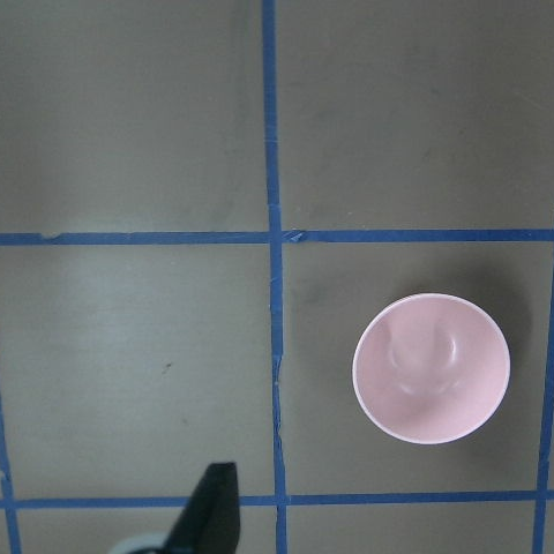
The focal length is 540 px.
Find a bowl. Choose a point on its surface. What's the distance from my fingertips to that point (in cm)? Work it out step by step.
Where the fingertips would meet: pixel (397, 471), depth: about 16.0 cm
Bowl: pixel (431, 360), depth: about 45.9 cm
Ahead = object depth - fingertip depth = 45.9 - 16.0 = 29.9 cm
Right of the fingertips: about 5.1 cm
Down from the fingertips: about 1.2 cm
Total distance = sqrt(ahead^2 + right^2 + down^2) = sqrt(29.9^2 + 5.1^2 + 1.2^2) = 30.4 cm
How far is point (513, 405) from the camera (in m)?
0.472
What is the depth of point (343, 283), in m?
0.447
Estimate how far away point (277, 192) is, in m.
0.431
